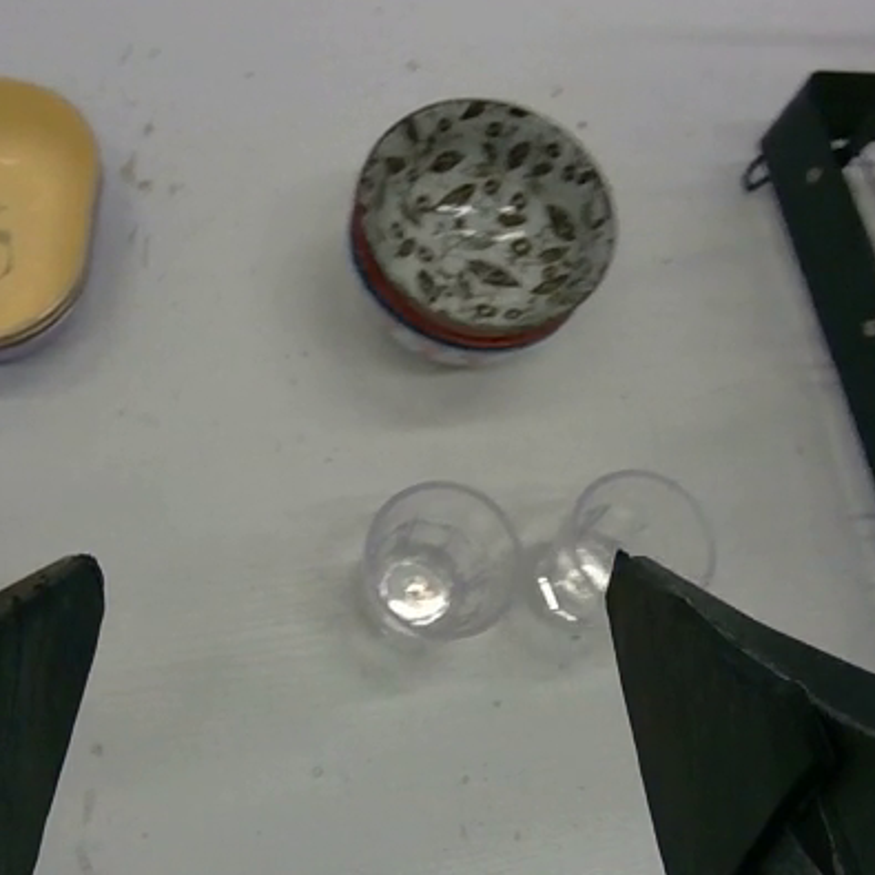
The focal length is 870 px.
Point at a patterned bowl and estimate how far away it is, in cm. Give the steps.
Location: (481, 218)
Edge pixels: (387, 132), (570, 316)
Apparent span = √((570 − 387)² + (316 − 132)²) = 260 px
Physical span ≈ 11.8 cm
Distance = focal length × physical span ÷ apparent span = 870 × 11.8 ÷ 260 = 39.5 cm
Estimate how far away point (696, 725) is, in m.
0.112
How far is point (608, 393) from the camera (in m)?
0.460
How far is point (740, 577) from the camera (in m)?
0.434
